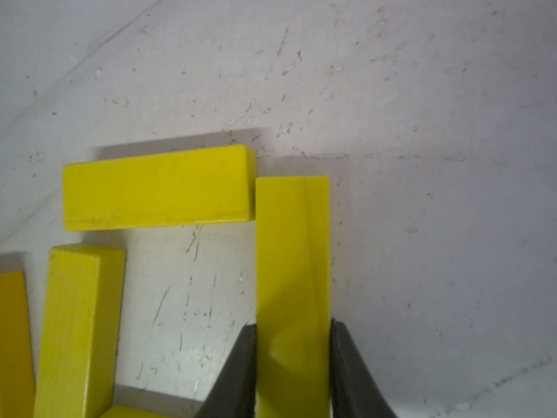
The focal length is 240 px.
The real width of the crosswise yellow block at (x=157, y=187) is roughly 2.8 cm.
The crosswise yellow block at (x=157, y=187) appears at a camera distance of 9.9 cm.
